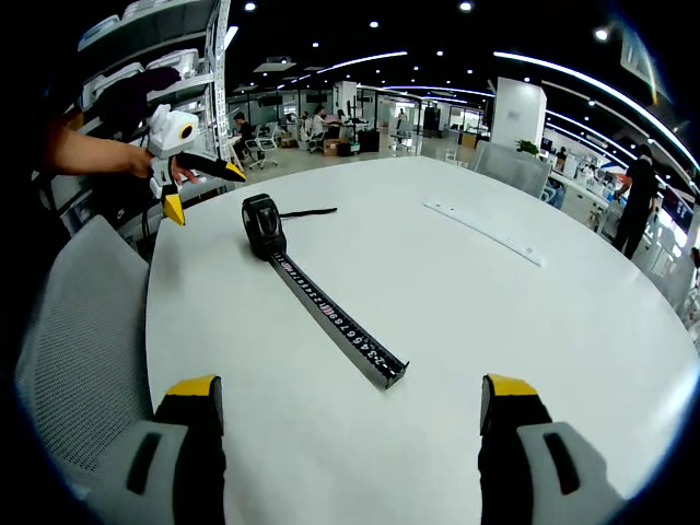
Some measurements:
Query: How far apart, point to point, are point (454,404) and point (230,439) (inches)? Roughly is fine. Use a full sentence.
Result: The actual distance between point (454,404) and point (230,439) is close to 8 inches.
Query: How far back from the lens is point (243,108) (inches)? Roughly is fine. Use a full sentence.
Result: Seen from the camera, point (243,108) lies at a depth of 176 inches.
Query: How far does point (230,439) lie from the point of view of this shot (inches)? Roughly is fine. Use a full sentence.
Result: Along the camera's viewing axis, point (230,439) is 5 inches out.
Query: I'd like to know which is nearer the camera: point (400,395) or point (252,112). Use a full sentence.
Result: Looking at point (400,395) and point (252,112), what sits nearer the lens is point (400,395).
Query: Let me know whether point (454,404) is farther from the camera than 15 inches.
Result: no
Query: Quick check: how far is point (481,242) from point (440,347) (inches)? Roughly is fine. Use a full sentence.
Result: The real-world distance between point (481,242) and point (440,347) is approximately 10 inches.
Query: Camera-to-point (481,242) range (inches)? Roughly is fine. Use a full sentence.
Result: Point (481,242) is at a depth of 15 inches.
